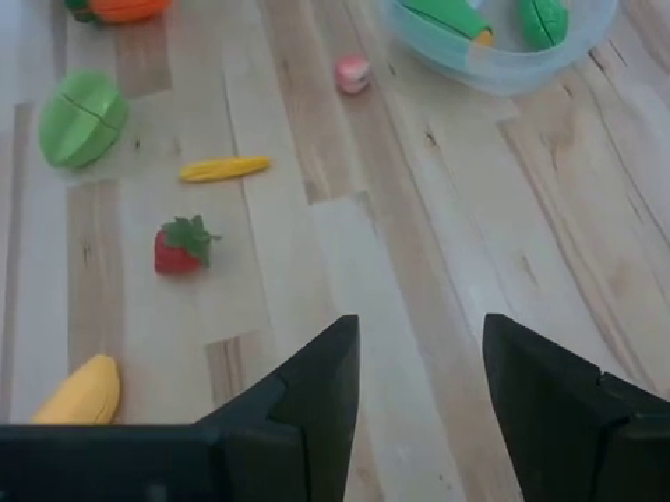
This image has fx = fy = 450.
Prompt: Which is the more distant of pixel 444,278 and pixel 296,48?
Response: pixel 296,48

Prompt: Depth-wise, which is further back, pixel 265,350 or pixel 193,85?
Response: pixel 193,85

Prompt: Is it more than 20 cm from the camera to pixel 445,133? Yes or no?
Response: yes

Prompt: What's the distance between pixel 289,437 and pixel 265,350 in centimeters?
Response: 24.7 cm

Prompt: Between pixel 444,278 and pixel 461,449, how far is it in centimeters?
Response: 10.6 cm

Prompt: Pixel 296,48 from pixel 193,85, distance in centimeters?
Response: 9.4 cm

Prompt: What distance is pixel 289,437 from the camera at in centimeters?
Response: 5.5 cm

